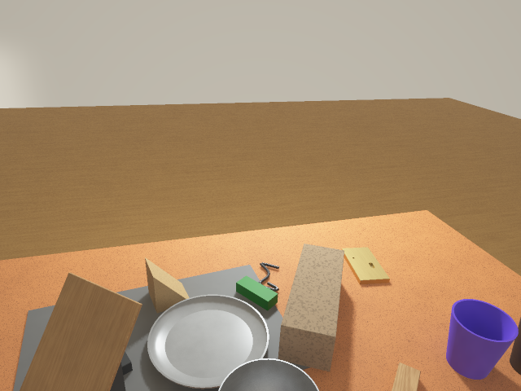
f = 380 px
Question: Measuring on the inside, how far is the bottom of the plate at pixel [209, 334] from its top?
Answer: roughly 12 millimetres

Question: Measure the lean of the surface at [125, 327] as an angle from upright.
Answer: roughly 39°

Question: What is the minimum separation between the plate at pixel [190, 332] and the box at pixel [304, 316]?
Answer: roughly 17 millimetres

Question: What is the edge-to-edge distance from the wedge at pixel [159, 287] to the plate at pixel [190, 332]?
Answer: roughly 5 millimetres

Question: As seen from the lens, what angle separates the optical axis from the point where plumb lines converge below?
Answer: roughly 64°

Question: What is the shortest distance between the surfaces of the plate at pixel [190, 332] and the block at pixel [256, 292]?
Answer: roughly 22 millimetres

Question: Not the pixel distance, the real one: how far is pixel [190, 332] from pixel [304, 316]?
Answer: roughly 183 millimetres

